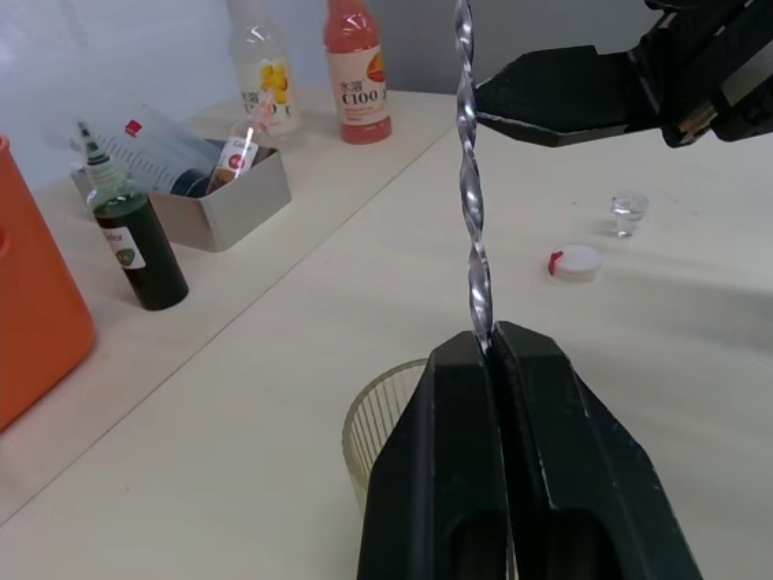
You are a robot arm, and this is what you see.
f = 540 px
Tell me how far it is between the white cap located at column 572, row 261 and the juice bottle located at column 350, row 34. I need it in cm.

roughly 37.1 centimeters

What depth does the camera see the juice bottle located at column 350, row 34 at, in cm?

roughly 58.0 centimeters

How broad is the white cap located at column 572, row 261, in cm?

roughly 3.8 centimeters

